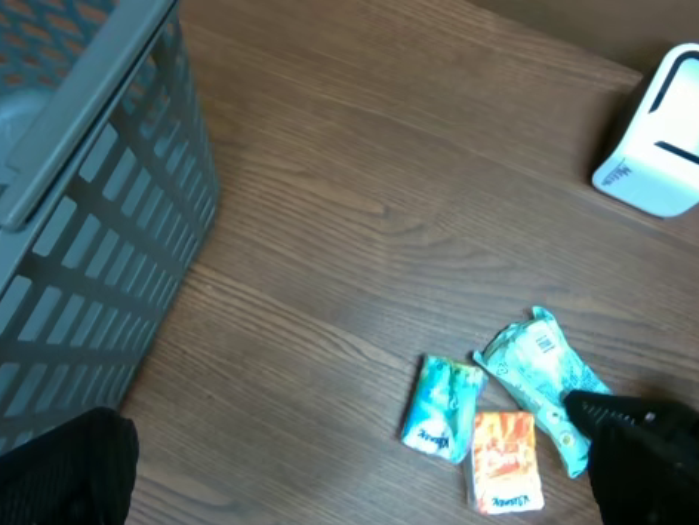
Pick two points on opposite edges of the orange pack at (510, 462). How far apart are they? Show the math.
Physical size ≈ 5.2 cm
Edge pixels: (470, 464), (536, 461)
Apparent size = sqrt((536 - 470)^2 + (464 - 461)^2) = 66 px
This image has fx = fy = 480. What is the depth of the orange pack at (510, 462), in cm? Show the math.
Distance = focal length * physical size / apparent size = 480 * 5.2 / 66 = 37.8 cm
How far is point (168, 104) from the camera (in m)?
0.246
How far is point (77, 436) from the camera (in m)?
0.080
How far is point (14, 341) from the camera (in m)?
0.199
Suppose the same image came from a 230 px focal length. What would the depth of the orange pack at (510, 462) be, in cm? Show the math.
Distance = focal length * physical size / apparent size = 230 * 5.2 / 66 = 18.1 cm
